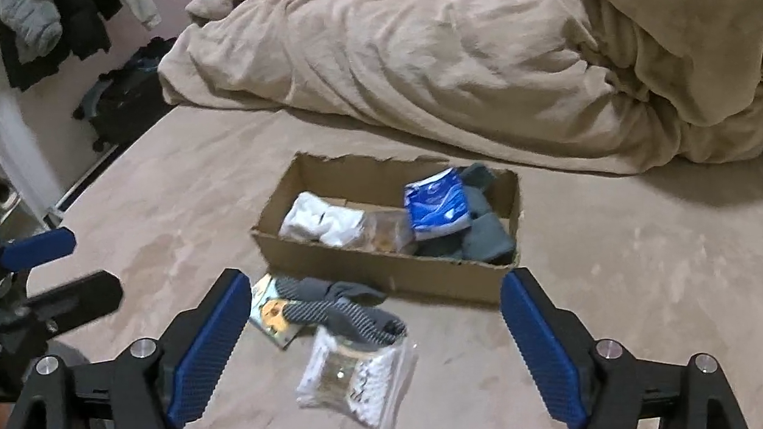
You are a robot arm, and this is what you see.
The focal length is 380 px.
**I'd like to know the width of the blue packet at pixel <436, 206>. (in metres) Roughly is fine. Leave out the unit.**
0.06

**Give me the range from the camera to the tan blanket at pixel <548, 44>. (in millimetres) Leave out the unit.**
398

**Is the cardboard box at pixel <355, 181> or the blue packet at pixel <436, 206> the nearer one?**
blue packet

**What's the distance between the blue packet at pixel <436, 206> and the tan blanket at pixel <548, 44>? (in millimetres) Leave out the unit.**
243

